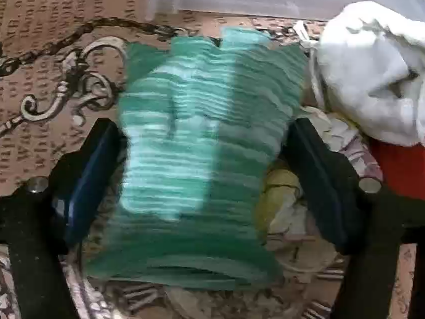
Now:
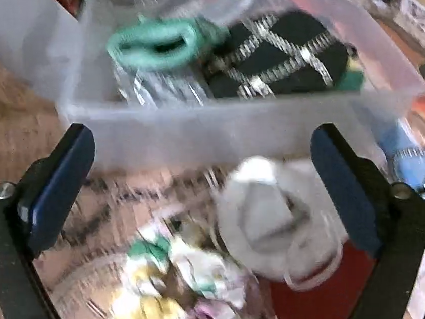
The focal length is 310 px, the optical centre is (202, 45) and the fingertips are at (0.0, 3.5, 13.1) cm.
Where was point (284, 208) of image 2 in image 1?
[399, 57]
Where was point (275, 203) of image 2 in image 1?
[390, 49]
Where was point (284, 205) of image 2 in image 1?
[398, 54]
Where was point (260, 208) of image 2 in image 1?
[373, 53]
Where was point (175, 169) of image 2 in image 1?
[258, 19]
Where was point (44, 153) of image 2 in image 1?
[91, 3]
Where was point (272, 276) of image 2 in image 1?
[397, 127]
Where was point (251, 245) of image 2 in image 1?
[366, 93]
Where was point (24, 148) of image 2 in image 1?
out of view
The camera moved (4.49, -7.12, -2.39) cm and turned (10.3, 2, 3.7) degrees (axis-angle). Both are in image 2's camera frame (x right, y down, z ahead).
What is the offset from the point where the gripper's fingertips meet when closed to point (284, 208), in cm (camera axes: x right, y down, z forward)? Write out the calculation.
Same point in image 1: (399, 57)
Lens distortion: too large to triangulate
Depth: about 15.2 cm
Right of the camera: about 4.6 cm
Down from the camera: about 9.2 cm
From the fingertips = (right, down, depth) - fingertips = (4.6, 9.2, 15.2) - (0.0, 3.5, 13.1) = (4.6, 5.7, 2.1) cm
Between the fingers? no
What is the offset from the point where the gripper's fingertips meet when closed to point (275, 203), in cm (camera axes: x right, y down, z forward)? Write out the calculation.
Same point in image 1: (390, 49)
Lens distortion: too large to triangulate
Depth: about 15.7 cm
Right of the camera: about 4.2 cm
Down from the camera: about 9.0 cm
From the fingertips = (right, down, depth) - fingertips = (4.2, 9.0, 15.7) - (0.0, 3.5, 13.1) = (4.2, 5.5, 2.6) cm
Between the fingers? no
